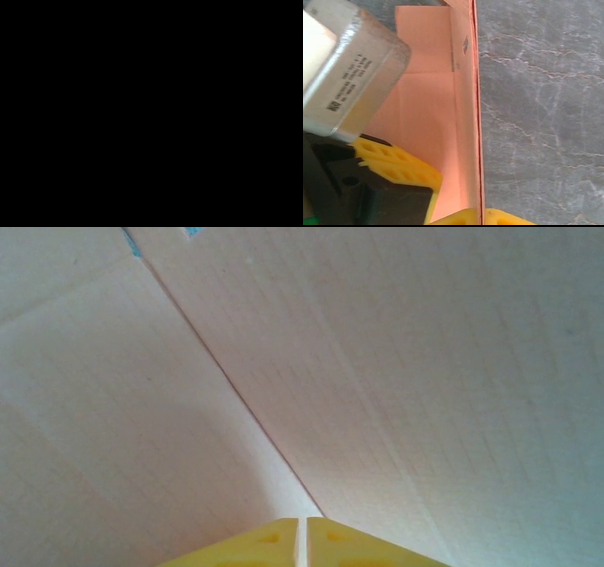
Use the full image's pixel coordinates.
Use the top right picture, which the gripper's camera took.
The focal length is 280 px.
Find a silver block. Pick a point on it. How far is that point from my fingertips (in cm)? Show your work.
Where the fingertips would meet: at (485, 221), depth ≈ 9.3 cm
Silver block: at (346, 69), depth ≈ 9.2 cm
Forward = object depth - fingertip depth = 9.2 - 9.3 = -0.1 cm
Right of the fingertips ≈ -4.6 cm
Down from the fingertips ≈ -5.1 cm
Total distance = √(forward² + right² + down²) = √((-0.1)² + (-4.6)² + (-5.1)²) = 6.9 cm
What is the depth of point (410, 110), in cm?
19.6
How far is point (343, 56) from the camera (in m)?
0.089
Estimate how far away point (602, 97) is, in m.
0.231
